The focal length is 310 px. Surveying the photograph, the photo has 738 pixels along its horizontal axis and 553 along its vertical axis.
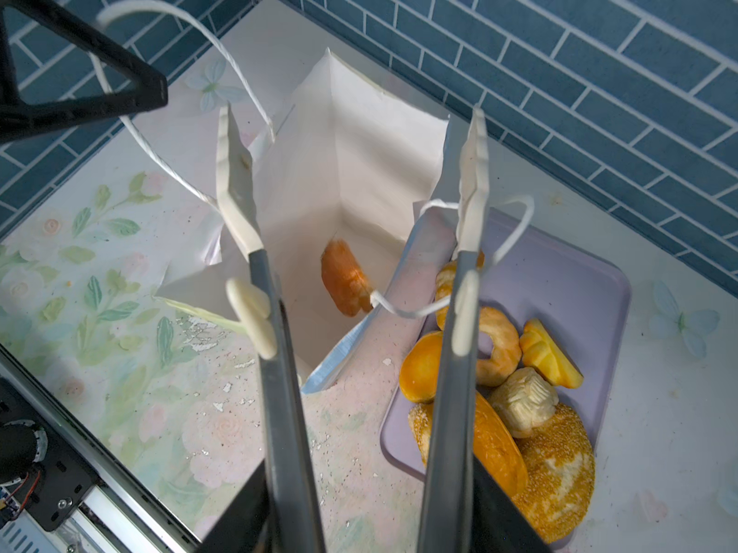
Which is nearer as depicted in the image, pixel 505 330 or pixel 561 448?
pixel 561 448

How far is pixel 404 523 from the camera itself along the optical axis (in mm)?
387

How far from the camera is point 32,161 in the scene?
19.62 inches

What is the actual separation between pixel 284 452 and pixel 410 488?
16.09 inches

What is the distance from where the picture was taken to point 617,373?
0.454 meters

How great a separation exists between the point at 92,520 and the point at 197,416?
16.4cm

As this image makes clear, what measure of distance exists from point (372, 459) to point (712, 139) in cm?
55.8

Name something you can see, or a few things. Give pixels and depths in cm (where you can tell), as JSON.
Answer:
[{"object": "tray", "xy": [585, 267], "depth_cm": 48.9}, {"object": "loose handle", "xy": [521, 229]}]

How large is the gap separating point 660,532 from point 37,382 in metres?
0.860

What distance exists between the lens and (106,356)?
0.428 meters

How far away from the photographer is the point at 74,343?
1.416 ft

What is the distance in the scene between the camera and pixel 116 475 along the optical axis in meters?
0.387

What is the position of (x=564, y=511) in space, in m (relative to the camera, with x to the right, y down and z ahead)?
(0.217, 0.244, 0.338)

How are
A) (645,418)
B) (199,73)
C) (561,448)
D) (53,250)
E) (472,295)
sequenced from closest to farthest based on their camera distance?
(472,295), (561,448), (645,418), (53,250), (199,73)

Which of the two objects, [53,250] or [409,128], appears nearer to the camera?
[409,128]

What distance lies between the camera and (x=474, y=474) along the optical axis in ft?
0.226

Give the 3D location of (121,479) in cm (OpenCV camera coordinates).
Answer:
(-32.1, 24.6, 38.7)

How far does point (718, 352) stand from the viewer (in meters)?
0.469
